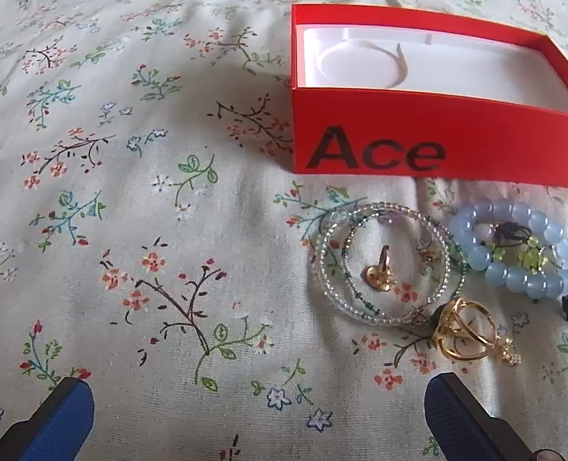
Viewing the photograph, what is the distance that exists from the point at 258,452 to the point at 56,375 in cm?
9.2

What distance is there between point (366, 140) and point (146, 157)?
119 mm

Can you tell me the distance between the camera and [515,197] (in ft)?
0.638

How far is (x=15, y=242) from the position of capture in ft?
0.570

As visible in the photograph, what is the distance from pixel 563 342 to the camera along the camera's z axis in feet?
0.467

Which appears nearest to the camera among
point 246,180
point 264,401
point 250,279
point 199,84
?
point 264,401

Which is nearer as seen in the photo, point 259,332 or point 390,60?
point 259,332

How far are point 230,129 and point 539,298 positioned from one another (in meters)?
0.193

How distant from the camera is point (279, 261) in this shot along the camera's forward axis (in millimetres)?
177

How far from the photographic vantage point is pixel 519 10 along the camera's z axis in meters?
0.378

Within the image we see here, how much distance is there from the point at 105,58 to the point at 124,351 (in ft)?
0.786

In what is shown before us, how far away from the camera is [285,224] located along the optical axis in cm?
18.8

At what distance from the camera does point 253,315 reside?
0.161 meters

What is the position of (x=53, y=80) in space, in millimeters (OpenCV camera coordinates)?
(-183, -126, 255)

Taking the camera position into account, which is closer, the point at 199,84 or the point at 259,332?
the point at 259,332

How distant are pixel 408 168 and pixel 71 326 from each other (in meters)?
0.187

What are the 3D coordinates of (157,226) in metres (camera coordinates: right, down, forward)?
(-0.062, -0.003, 0.184)

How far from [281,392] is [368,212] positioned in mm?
99

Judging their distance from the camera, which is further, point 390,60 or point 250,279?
point 390,60

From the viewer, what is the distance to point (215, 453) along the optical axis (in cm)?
12.5

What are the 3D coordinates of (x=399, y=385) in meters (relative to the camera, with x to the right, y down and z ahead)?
(0.047, 0.061, 0.141)

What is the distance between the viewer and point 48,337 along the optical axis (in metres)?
0.146

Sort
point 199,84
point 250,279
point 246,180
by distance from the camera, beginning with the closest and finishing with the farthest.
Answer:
1. point 250,279
2. point 246,180
3. point 199,84
